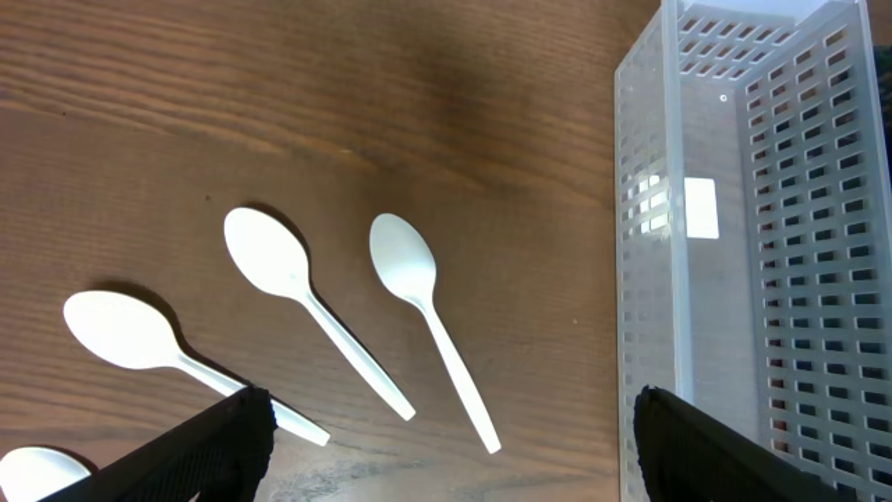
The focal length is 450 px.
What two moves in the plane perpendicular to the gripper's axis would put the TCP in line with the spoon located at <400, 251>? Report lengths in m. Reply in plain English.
The in-plane displacement from the gripper axis to the spoon located at <400, 251> amounts to 0.031 meters to the left and 0.059 meters down.
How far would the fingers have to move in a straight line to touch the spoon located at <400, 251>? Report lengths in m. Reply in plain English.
The spoon located at <400, 251> is located 0.208 meters from the end effector's fingertips.
